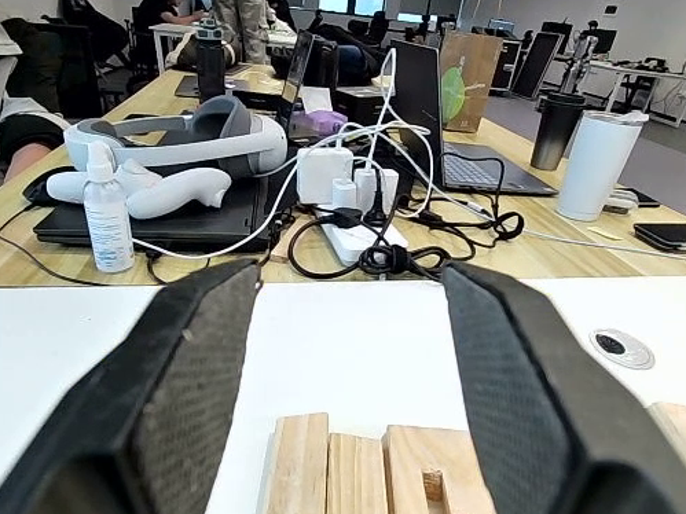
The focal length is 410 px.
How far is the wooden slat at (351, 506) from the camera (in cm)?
22.9
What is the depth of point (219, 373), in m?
0.08
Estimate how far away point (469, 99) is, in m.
1.26
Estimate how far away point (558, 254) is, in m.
0.61
